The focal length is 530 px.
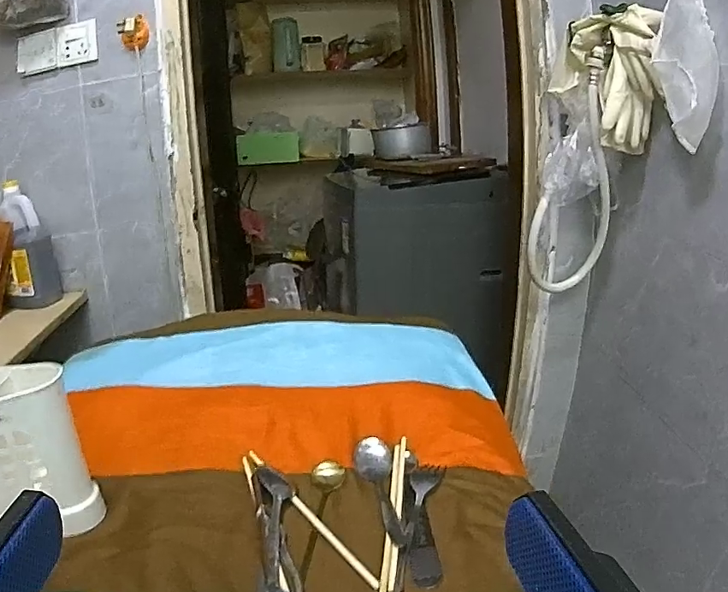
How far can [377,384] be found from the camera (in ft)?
1.922

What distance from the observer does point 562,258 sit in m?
1.057

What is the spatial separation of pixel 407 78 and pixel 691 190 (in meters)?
1.681

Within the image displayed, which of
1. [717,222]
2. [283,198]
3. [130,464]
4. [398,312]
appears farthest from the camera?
[283,198]

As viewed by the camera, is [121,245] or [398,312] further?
[398,312]

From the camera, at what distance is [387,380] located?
59.9 cm

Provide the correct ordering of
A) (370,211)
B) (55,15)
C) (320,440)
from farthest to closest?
(370,211)
(55,15)
(320,440)

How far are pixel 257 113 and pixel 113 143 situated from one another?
1381 mm

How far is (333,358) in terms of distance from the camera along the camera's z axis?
0.637m

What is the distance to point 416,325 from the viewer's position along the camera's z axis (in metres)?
0.756

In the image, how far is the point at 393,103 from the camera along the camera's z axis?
2.256m

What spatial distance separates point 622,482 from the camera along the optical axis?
3.037ft

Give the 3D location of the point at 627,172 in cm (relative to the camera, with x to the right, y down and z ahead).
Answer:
(50.6, -24.0, 89.5)

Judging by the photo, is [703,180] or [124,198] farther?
[124,198]

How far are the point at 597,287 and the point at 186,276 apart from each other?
850 millimetres

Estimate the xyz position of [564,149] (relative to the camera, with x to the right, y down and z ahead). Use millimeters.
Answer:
(365, -265, 877)

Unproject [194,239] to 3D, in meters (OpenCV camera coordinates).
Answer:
(-0.326, -0.113, 0.985)

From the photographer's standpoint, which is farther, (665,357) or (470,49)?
(470,49)

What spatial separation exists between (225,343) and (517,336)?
746 mm

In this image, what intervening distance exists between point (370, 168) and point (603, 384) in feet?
3.443

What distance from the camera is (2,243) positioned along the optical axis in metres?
0.799

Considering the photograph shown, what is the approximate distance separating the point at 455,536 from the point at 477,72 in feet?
5.620

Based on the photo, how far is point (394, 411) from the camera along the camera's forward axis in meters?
0.534
